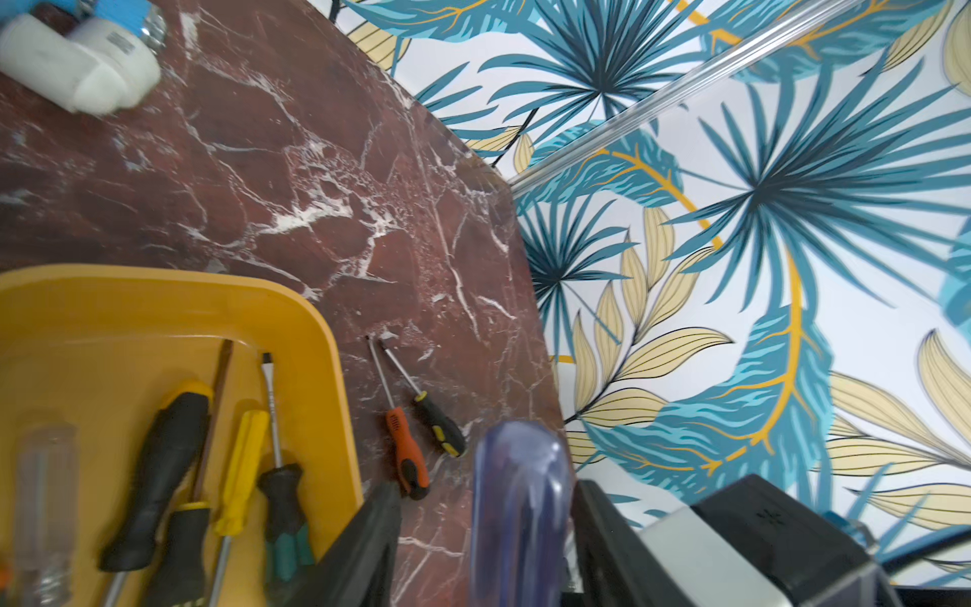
[request] Hit the long screwdriver at x=177, y=584 from its right side, as seen in the image: would it move toward the picture's middle?
[reply] No.
[request] Would the long screwdriver at x=177, y=584 survive a crop that discards the right half of the image?
[reply] Yes.
